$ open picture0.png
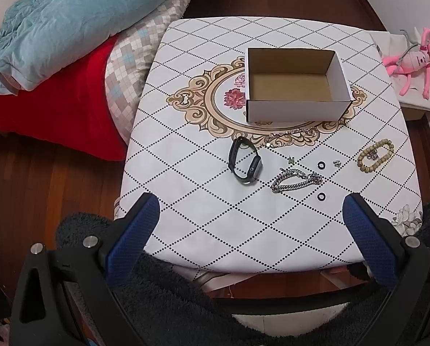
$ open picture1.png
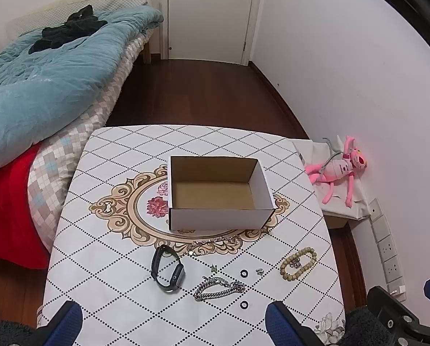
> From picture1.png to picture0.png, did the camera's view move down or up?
Down
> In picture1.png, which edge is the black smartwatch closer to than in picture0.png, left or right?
Left
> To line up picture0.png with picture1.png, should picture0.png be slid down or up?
Down
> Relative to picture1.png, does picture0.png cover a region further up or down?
Down
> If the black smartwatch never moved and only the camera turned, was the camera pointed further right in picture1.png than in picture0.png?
Yes
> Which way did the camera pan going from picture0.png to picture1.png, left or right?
Right
